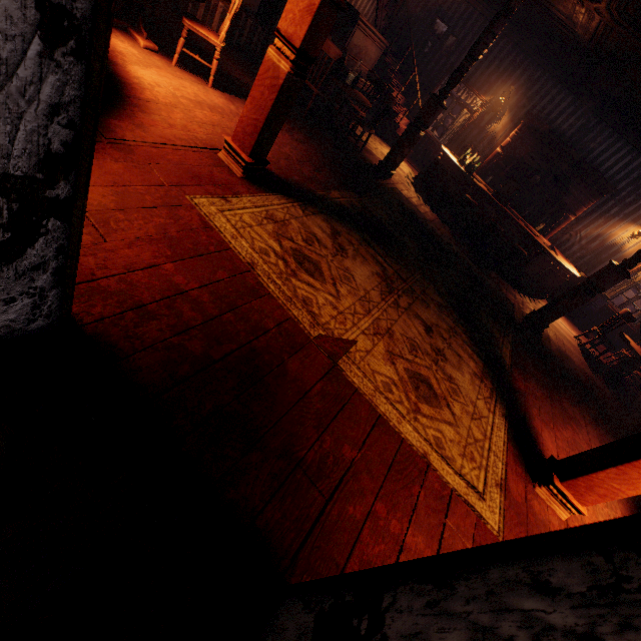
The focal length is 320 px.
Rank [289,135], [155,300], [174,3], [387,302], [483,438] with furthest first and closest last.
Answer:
[174,3]
[289,135]
[387,302]
[483,438]
[155,300]

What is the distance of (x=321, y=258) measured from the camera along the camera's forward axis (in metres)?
3.22

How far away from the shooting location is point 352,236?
3.97m

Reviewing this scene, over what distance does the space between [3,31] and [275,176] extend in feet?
11.2

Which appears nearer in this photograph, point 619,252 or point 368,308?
point 368,308

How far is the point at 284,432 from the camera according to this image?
72.2 inches

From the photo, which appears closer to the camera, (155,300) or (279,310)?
(155,300)

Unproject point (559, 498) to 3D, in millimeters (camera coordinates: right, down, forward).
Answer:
(2122, 1580, 2848)

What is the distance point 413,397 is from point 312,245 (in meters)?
1.76

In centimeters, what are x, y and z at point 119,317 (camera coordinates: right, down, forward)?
(-106, -1, 169)

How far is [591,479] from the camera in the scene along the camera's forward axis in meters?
2.68

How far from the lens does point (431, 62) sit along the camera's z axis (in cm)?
994

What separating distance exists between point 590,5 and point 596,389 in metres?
6.72

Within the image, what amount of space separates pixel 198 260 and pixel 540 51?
11508 millimetres

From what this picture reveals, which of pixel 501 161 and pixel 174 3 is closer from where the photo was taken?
pixel 174 3

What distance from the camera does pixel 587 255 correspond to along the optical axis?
9.67 m

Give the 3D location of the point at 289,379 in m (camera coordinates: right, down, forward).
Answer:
(-0.20, 0.38, 2.09)

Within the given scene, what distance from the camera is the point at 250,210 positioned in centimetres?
302

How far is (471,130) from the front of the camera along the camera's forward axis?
32.9 feet

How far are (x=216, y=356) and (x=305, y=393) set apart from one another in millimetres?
616

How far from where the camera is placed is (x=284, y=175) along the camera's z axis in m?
4.05

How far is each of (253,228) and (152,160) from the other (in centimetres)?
98

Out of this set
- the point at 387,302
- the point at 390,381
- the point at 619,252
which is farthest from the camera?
the point at 619,252
